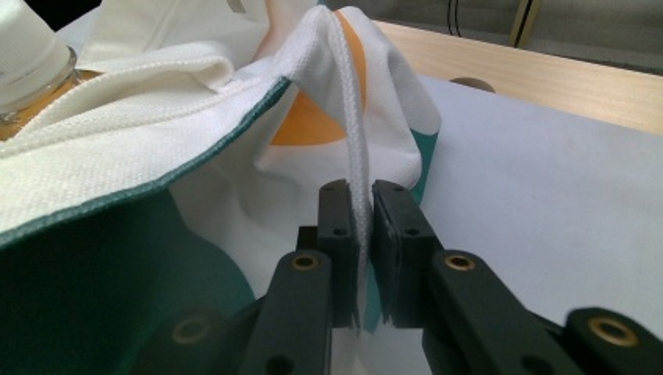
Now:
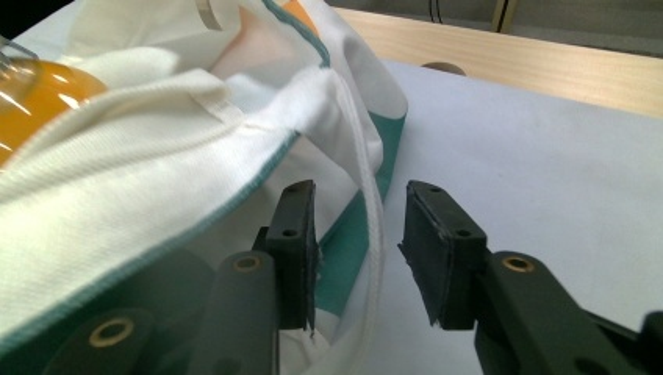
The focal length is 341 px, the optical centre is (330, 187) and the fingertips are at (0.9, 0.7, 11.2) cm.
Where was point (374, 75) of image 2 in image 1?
[412, 90]
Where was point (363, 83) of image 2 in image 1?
[403, 98]
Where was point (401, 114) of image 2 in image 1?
[434, 130]
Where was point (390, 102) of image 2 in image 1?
[425, 117]
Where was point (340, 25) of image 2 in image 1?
[381, 38]
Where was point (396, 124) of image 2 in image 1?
[430, 139]
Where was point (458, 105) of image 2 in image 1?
[489, 123]
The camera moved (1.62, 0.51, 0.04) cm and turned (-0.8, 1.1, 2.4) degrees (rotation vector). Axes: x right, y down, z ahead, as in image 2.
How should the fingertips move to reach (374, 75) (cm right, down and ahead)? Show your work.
In image 1: (412, 90)
Lens distortion: small
With the camera's turn undone = (412, 90) rotated by (0.8, -1.1, -2.4) degrees = (401, 82)
Shift in x = 401 - 374 = 27 px
Pixels from centre = 401 - 330 = 71 px
Depth = (focal length · move right - pixels from centre · move ahead) / shift = (341 · 1.62 - 71 · 0.04) / 27 = (552.42 - 2.84) / 27 = 549.58 / 27 = 20.4 cm
Right of the camera = (x - centre x) · depth / focal length = (374 - 330) · 20.4 / 341 = 2.6 cm
Down from the camera = (y - centre y) · depth / focal length = (75 - 187) · 20.4 / 341 = -6.7 cm
Offset = (right, down, depth) - fingertips = (2.6, -6.7, 20.4) - (0.9, 0.7, 11.2) = (1.7, -7.4, 9.2) cm
Would the fingertips close on that exact spot? no
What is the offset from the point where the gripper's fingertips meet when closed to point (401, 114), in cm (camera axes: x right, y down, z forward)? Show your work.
In image 1: (434, 130)
Lens distortion: small
With the camera's turn undone = (434, 130) rotated by (0.8, -1.1, -2.4) degrees = (425, 121)
Shift in x = 425 - 401 = 24 px
Pixels from centre = 425 - 330 = 95 px
Depth = (focal length · move right - pixels from centre · move ahead) / shift = (341 · 1.62 - 95 · 0.04) / 24 = (552.42 - 3.8) / 24 = 548.62 / 24 = 22.9 cm
Right of the camera = (x - centre x) · depth / focal length = (401 - 330) · 22.9 / 341 = 4.8 cm
Down from the camera = (y - centre y) · depth / focal length = (114 - 187) · 22.9 / 341 = -4.9 cm
Offset = (right, down, depth) - fingertips = (4.8, -4.9, 22.9) - (0.9, 0.7, 11.2) = (3.9, -5.6, 11.7) cm
Would the fingertips close on that exact spot? no
